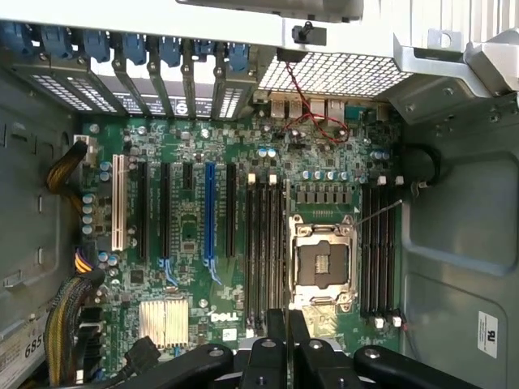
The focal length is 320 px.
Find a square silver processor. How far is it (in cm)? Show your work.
Location: (325, 247)
Opposite edges: (323, 224), (323, 304)
Size in the image = 304 - 224 = 80 px
Physical size ~ 8.1 cm
Distance = focal length * physical size / size in the image = 320 * 8.1 / 80 = 32.4 cm
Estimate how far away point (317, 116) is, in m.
0.30
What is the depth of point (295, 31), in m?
0.17
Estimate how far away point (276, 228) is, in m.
0.32
